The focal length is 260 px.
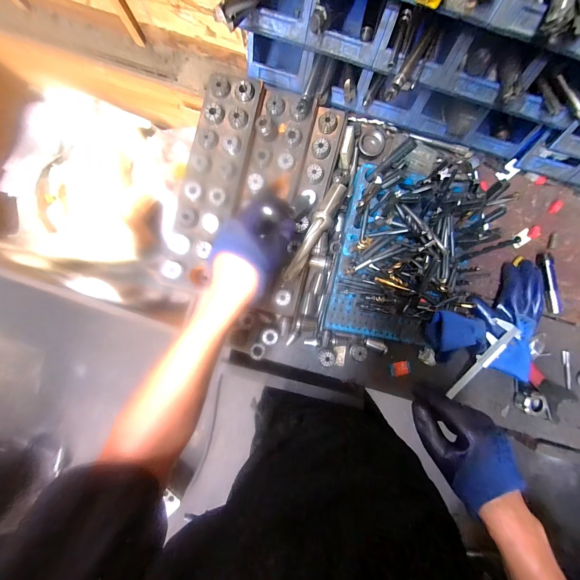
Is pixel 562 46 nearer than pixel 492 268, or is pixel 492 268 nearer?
pixel 562 46

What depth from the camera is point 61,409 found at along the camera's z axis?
4.255ft

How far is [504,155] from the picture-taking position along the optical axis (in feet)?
1.558

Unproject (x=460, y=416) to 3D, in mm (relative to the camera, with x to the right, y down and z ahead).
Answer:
(216, 160, 324)

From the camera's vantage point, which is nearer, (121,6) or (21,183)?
(121,6)

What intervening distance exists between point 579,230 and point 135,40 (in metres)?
0.992

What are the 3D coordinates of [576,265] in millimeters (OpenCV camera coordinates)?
(562, -48, 502)

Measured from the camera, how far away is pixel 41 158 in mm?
836

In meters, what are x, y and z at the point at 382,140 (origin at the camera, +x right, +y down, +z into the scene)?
(0.173, -0.281, 0.480)

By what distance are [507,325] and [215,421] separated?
1.211 meters

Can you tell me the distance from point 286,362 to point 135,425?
10.51 inches

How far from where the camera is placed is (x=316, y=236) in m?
0.432

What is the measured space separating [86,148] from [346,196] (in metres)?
0.956

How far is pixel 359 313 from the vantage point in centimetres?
48.2

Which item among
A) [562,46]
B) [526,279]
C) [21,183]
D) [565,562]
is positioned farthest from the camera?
[565,562]

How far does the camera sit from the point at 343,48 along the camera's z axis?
38.1 cm

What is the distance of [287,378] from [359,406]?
161 millimetres

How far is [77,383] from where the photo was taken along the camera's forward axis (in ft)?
4.383

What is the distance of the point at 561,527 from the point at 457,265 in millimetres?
1807

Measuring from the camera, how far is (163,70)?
57.2cm

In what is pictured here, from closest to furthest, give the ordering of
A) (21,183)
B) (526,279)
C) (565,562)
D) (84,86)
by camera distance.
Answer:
(526,279)
(84,86)
(21,183)
(565,562)

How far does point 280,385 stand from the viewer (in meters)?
0.544
